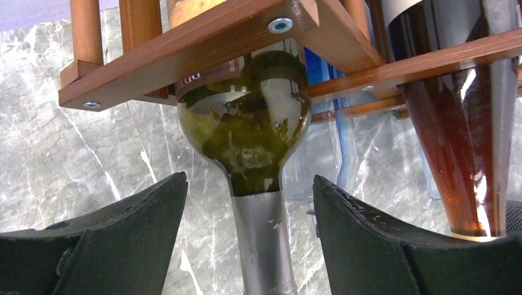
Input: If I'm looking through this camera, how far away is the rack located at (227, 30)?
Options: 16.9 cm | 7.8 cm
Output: 7.8 cm
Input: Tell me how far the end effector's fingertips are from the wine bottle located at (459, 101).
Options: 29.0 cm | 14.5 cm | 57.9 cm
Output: 14.5 cm
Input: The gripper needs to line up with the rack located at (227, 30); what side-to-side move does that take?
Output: Left by 0.4 cm
